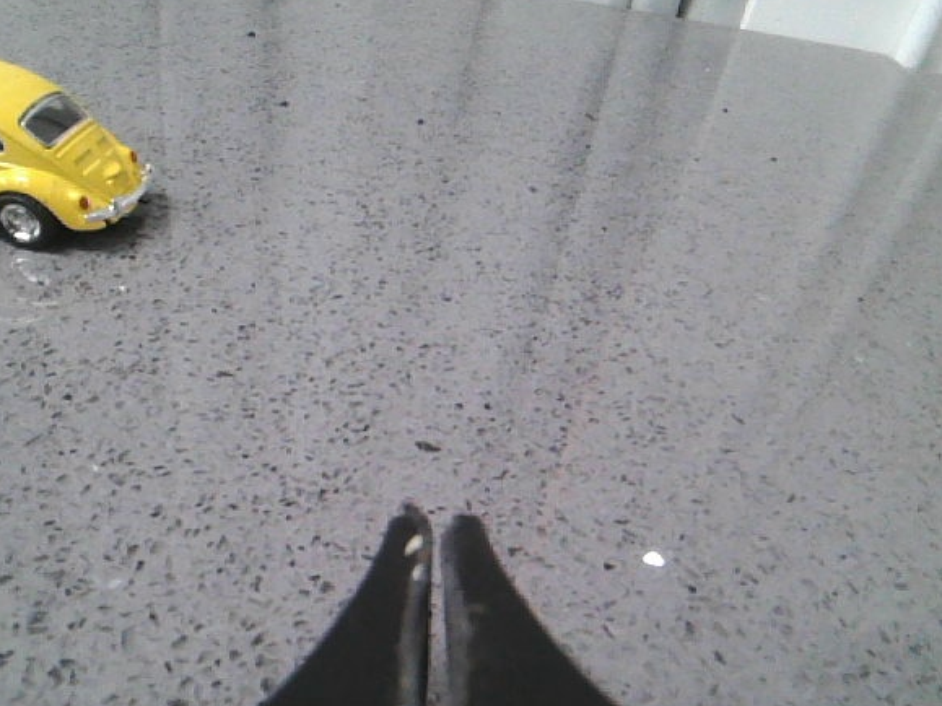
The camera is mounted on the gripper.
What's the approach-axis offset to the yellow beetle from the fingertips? 14.7 cm
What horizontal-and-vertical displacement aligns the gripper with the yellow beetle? 12.5 cm left / 4.4 cm up
